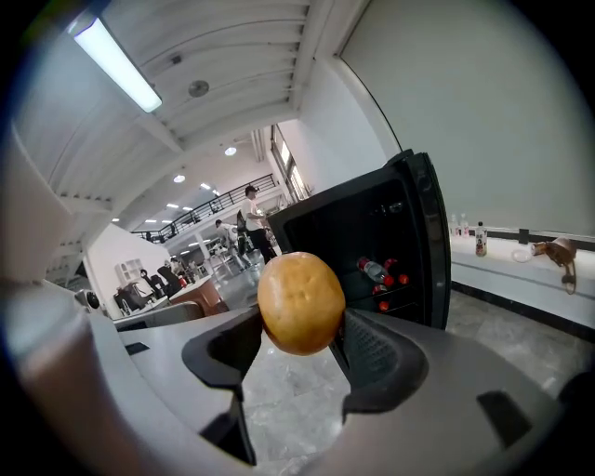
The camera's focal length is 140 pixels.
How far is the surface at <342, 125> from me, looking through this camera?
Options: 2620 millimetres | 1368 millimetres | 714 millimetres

1368 millimetres

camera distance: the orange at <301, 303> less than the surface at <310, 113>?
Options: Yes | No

Yes

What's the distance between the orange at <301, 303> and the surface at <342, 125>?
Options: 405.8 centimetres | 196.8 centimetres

196.8 centimetres

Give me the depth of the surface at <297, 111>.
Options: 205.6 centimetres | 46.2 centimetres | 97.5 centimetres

205.6 centimetres

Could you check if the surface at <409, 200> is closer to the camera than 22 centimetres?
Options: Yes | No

No

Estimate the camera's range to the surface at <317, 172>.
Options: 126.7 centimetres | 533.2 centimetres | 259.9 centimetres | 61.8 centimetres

259.9 centimetres

